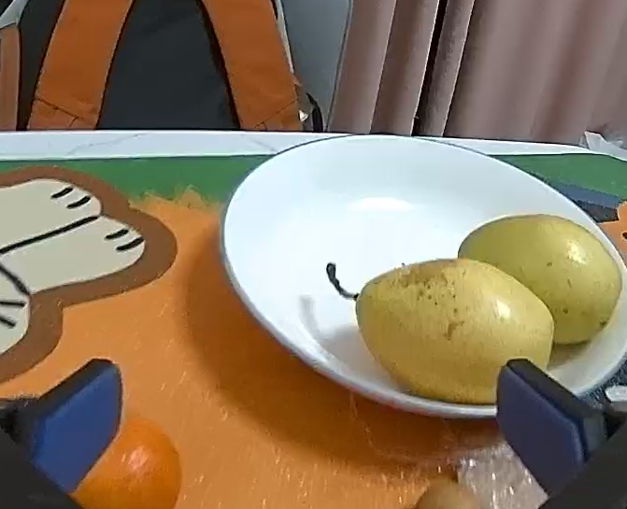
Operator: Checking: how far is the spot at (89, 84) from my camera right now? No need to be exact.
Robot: Approx. 605 mm.
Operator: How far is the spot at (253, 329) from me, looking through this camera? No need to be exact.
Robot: Approx. 324 mm.
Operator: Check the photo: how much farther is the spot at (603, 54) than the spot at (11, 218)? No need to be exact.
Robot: Approx. 1400 mm.
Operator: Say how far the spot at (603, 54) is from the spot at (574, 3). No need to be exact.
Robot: Approx. 207 mm.
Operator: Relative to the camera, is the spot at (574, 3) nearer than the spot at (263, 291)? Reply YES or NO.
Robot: NO.
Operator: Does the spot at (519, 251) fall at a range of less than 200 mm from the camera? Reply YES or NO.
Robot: NO.
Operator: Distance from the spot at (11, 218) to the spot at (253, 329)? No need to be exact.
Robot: Approx. 153 mm.
